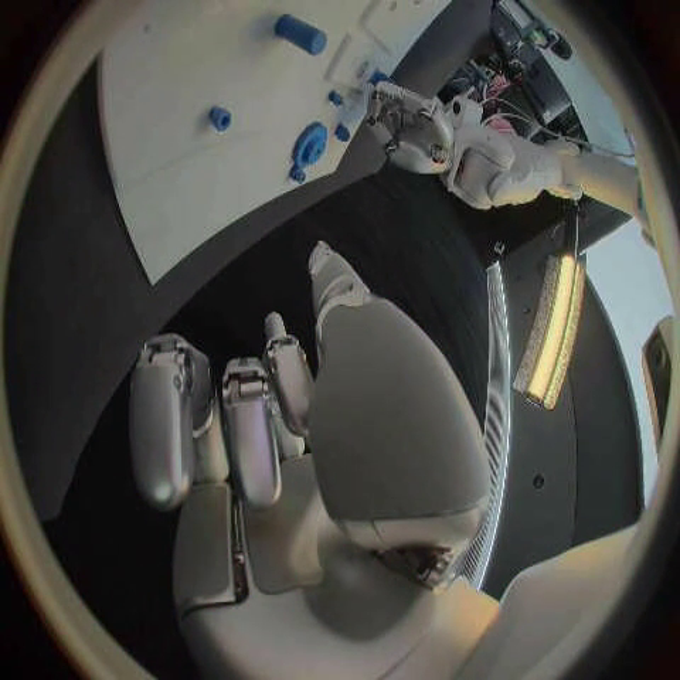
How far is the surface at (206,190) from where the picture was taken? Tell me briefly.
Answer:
The depth of the surface at (206,190) is 14.4 cm.
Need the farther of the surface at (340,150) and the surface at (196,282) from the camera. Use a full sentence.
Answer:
Of the surface at (340,150) and the surface at (196,282), the camera is farther from the surface at (340,150).
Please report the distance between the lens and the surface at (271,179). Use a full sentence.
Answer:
In camera coordinates, the surface at (271,179) has a depth of 22.4 cm.
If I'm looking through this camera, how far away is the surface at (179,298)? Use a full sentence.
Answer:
Judging by eye, the surface at (179,298) is 22.3 cm from the camera.
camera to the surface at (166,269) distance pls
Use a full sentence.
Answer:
Judging by eye, the surface at (166,269) is 16.5 cm from the camera.
